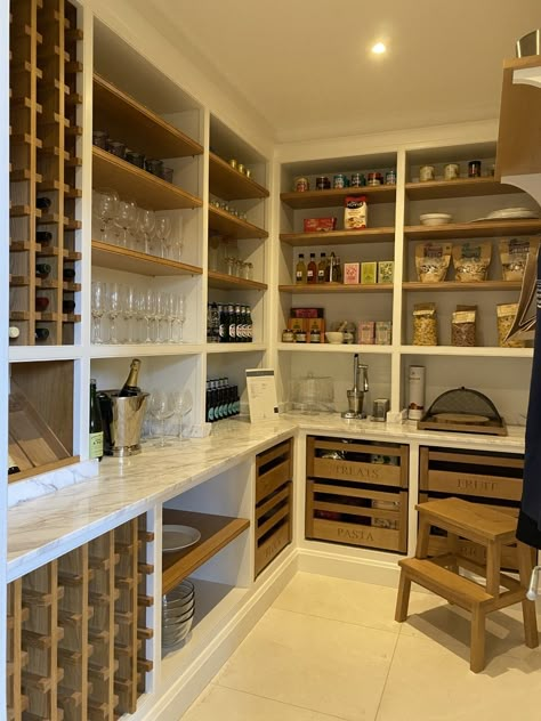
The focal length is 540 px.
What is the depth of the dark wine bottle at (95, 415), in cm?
199.0
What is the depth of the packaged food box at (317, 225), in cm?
350.0
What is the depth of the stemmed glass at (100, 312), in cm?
213.1
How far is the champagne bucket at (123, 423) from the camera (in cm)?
222.9
